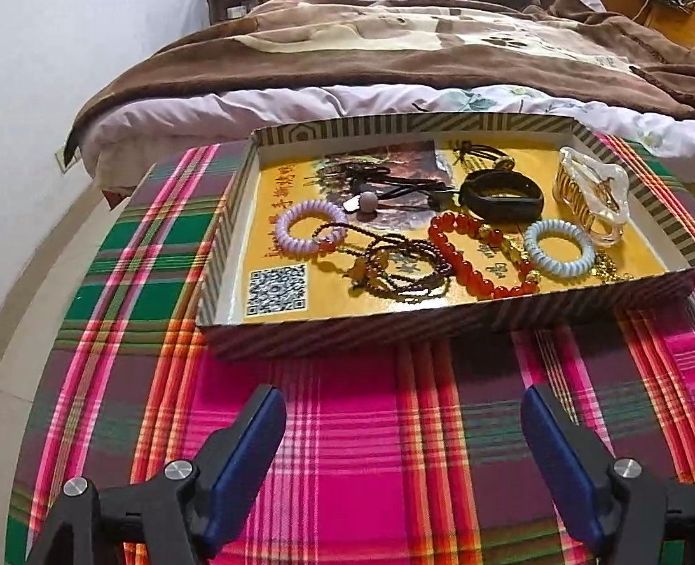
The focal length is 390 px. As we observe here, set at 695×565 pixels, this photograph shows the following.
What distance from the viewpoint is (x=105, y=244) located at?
305 millimetres

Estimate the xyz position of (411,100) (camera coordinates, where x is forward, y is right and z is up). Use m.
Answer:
(0.594, 0.098, 0.303)

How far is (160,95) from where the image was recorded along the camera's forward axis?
2.087 feet

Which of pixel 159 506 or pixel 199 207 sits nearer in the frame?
pixel 159 506

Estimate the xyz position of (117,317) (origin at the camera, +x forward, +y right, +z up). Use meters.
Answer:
(0.245, -0.166, -0.024)

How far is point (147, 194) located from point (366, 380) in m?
0.300

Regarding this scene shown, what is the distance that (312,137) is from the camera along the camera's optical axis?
0.353 metres

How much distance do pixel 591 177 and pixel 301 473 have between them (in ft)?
0.940

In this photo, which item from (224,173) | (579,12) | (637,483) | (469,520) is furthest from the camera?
(579,12)

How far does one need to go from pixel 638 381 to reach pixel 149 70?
0.940 metres

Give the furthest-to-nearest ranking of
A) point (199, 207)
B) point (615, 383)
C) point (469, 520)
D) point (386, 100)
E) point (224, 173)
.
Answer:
1. point (386, 100)
2. point (224, 173)
3. point (199, 207)
4. point (615, 383)
5. point (469, 520)

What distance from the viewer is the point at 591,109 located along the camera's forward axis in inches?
21.99

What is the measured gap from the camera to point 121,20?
4.148 feet

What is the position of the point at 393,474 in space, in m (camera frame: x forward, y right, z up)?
(0.162, 0.019, -0.087)

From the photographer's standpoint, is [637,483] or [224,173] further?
[224,173]

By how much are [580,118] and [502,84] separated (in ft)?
0.527

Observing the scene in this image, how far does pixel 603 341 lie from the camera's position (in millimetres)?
195

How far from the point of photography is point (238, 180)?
0.945 ft

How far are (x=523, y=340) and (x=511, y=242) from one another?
7.1 cm

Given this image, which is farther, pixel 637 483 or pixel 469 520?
pixel 469 520

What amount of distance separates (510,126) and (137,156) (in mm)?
667

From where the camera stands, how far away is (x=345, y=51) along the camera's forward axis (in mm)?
789

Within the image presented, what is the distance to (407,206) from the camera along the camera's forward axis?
28.8cm
